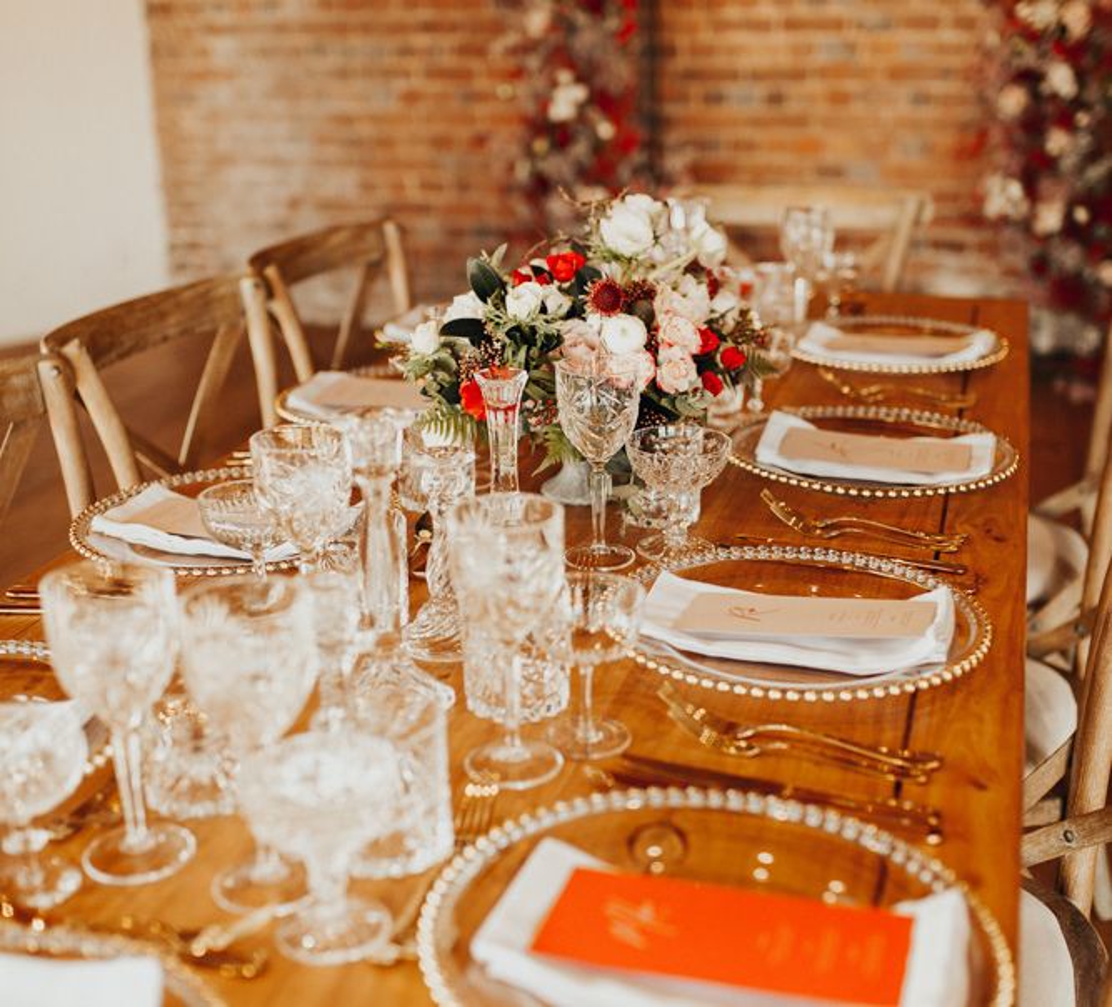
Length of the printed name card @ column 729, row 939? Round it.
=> 0.18 m
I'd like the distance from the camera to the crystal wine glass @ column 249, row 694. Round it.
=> 1.16 m
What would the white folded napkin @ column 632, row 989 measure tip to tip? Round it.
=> 0.25 m
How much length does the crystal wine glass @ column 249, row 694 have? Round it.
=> 0.18 m
